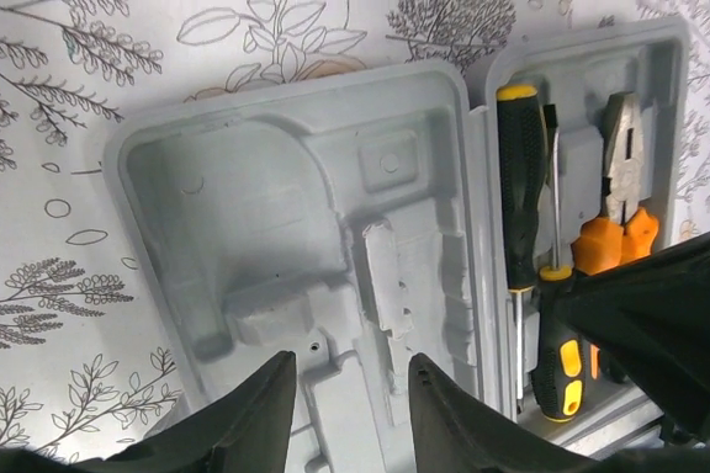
To be placed on the tool case at [316, 218], does the screwdriver at [522, 126] have to go down or up in the frame?
=> down
which way do i move the gripper sideways to get away from the screwdriver at [522, 126]?
=> left
Is the tool case at [316, 218] positioned to the right of the end effector?
=> No.
